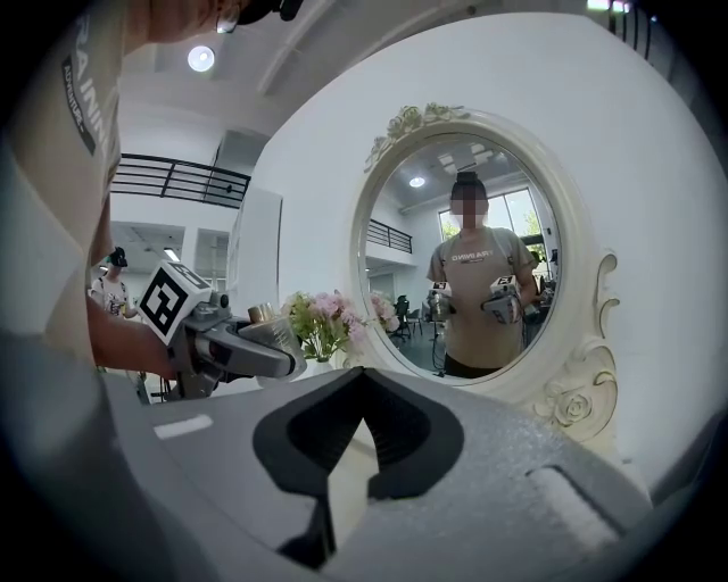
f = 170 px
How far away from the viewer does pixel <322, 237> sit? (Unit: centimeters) 63.5 cm
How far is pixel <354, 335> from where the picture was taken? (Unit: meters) 0.374 m
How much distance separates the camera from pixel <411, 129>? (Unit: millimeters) 312 mm
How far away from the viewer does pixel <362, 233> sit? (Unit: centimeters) 48.1 cm
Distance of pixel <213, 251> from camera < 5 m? Yes
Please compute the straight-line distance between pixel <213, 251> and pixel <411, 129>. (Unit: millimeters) 3937 mm
